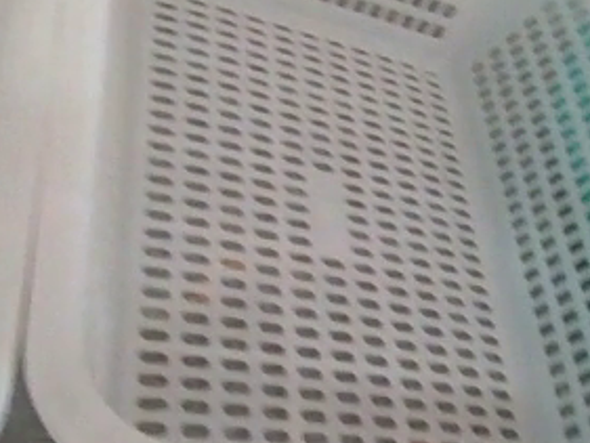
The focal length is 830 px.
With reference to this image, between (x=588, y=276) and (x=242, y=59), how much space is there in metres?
0.20

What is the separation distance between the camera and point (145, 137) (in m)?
0.37

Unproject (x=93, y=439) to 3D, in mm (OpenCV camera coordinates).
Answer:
(-44, 49, 186)

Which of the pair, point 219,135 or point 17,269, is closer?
point 17,269

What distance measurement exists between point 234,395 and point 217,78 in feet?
0.56

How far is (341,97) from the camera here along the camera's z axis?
17.47 inches

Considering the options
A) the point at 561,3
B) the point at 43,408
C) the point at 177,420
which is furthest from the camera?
the point at 561,3

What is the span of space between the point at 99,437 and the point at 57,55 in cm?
11.7

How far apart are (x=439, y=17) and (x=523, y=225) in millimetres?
144

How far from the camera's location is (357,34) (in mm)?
479

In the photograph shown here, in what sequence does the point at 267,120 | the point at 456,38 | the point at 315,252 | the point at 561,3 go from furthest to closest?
the point at 456,38, the point at 561,3, the point at 267,120, the point at 315,252

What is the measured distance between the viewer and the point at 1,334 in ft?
0.63

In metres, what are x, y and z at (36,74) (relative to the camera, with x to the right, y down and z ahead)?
(-0.071, -0.040, 0.240)

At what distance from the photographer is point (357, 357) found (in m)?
0.35

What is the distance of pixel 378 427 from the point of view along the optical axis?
1.088ft

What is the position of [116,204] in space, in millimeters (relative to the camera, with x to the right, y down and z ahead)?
(-70, -6, 341)

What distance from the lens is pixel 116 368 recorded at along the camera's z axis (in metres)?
0.30

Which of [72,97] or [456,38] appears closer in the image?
[72,97]

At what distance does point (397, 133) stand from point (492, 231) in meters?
0.07

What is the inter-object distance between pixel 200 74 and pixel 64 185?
0.20 meters

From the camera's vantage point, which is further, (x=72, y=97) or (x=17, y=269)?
(x=72, y=97)

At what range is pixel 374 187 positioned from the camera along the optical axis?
414 mm

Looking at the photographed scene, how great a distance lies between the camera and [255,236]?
1.203 feet
